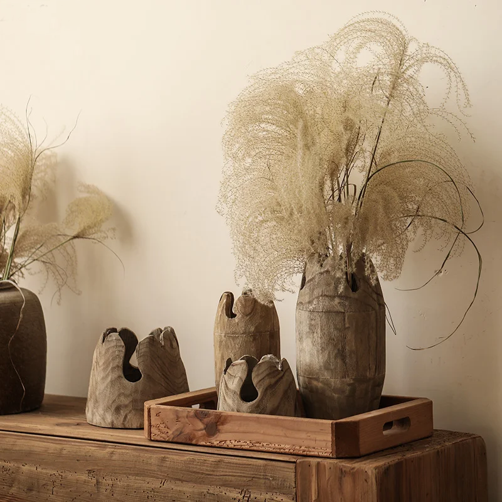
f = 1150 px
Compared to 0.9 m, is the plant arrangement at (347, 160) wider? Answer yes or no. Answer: No.
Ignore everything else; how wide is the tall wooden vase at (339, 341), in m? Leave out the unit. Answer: 0.15
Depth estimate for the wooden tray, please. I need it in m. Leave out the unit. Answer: 1.91
